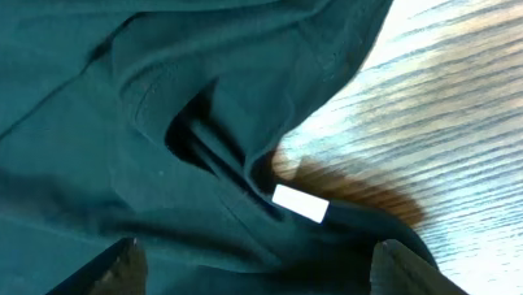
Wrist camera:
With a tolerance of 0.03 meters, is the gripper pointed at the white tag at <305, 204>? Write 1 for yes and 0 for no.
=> 0
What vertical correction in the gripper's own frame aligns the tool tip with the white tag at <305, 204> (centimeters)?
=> down by 6.8 centimeters
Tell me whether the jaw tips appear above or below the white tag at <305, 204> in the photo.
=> below
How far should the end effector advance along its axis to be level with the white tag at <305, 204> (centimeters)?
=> 11.0 centimeters
